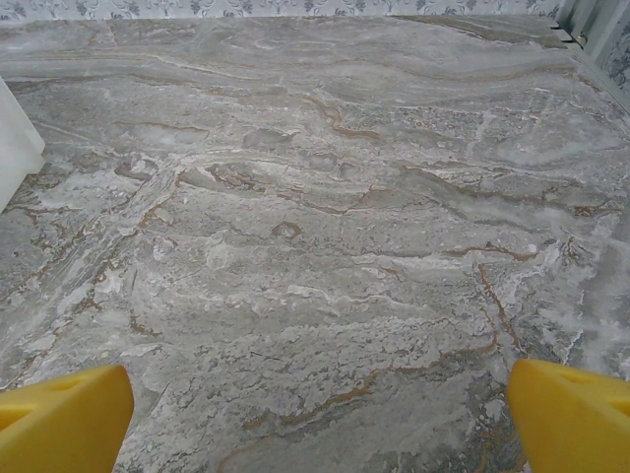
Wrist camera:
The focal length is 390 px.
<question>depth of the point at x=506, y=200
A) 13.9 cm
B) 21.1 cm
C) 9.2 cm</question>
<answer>B)</answer>
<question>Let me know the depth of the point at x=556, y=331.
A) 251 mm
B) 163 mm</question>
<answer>B)</answer>
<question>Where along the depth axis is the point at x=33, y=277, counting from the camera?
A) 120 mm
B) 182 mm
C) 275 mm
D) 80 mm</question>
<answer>B)</answer>
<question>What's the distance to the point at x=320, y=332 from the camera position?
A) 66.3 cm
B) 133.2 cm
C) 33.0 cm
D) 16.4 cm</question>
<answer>D)</answer>
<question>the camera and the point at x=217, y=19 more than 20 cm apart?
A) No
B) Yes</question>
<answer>B)</answer>
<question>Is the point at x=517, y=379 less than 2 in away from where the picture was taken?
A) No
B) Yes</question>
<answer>A)</answer>
